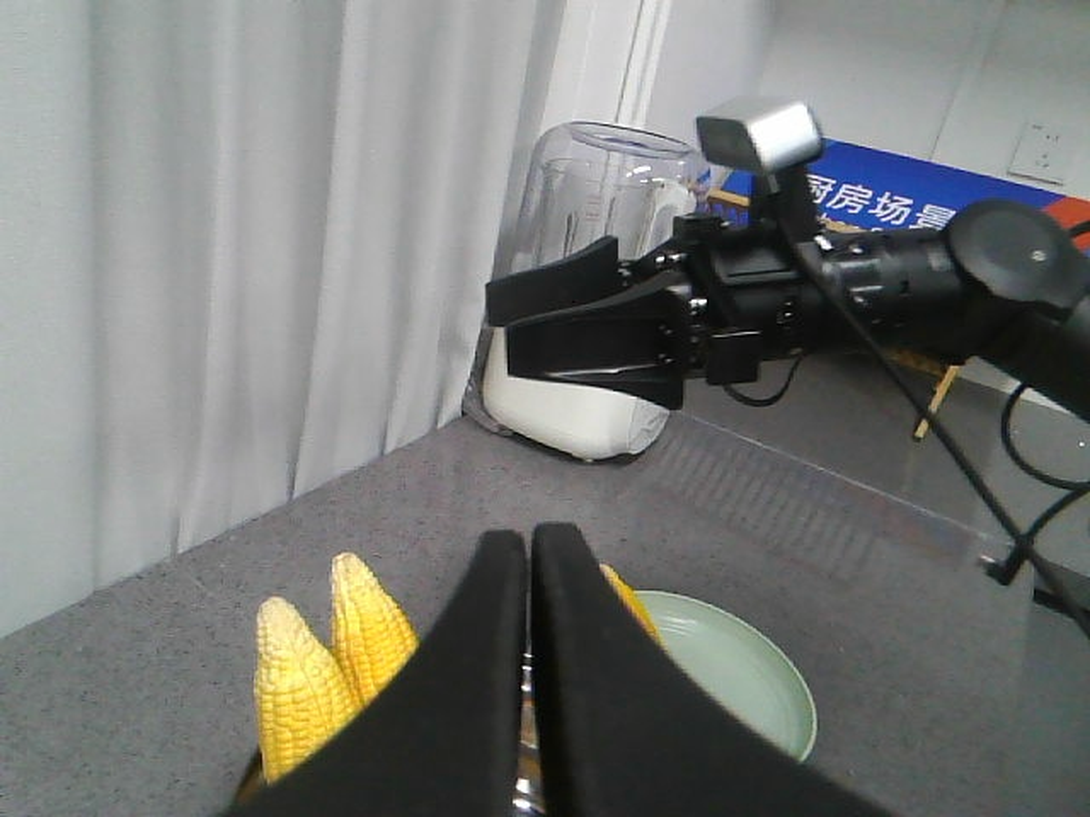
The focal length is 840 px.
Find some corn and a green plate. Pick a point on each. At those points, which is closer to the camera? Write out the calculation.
Corn: at (304, 702), depth ~ 37.0 cm
Green plate: at (724, 654), depth ~ 70.8 cm
Comparison: 37.0 < 70.8
Closer to the camera: corn
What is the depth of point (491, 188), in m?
0.894
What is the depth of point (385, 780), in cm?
6.2
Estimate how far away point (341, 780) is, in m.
0.062
